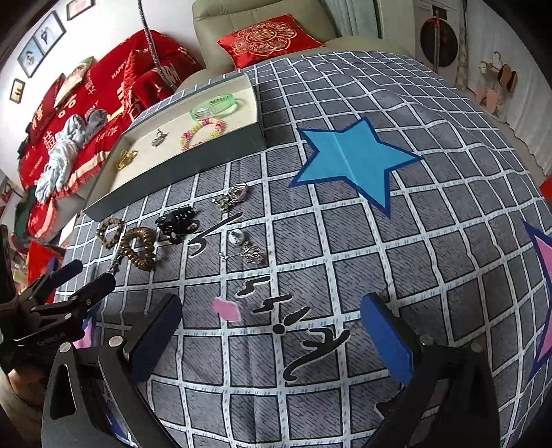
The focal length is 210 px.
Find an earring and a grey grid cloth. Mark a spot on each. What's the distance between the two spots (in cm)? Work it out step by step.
Earring: pixel (225, 203), depth ≈ 18.7 cm
Grey grid cloth: pixel (443, 258), depth ≈ 11.6 cm
Gap across the image ≈ 17.3 cm
Depth gap = 18.7 - 11.6 = 7.1 cm
Straight-line distance = √(gap across the image² + depth gap²) = √(17.3² + 7.1²) = 18.7 cm
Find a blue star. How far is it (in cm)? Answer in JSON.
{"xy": [351, 154], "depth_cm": 18.1}
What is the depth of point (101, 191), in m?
0.271
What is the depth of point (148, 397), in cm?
11.9
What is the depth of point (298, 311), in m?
0.130
